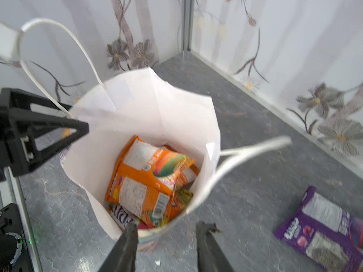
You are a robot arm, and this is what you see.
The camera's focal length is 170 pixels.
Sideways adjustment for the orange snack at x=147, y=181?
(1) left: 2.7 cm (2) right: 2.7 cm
(1)
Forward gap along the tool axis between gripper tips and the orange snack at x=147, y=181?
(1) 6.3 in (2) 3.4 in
(1)
